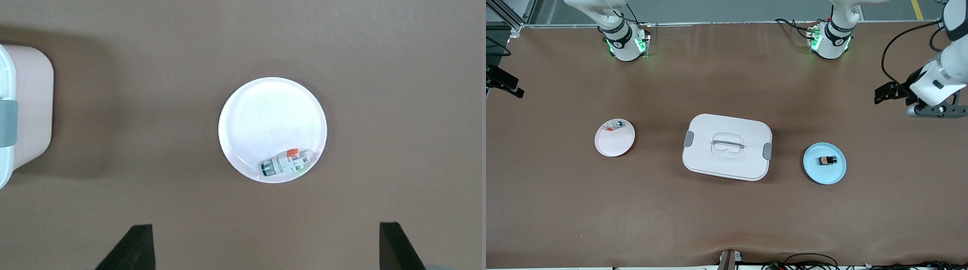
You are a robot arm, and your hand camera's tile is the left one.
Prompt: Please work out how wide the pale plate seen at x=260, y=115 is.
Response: 7.3 inches

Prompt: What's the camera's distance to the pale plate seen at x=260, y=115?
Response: 26.2 inches

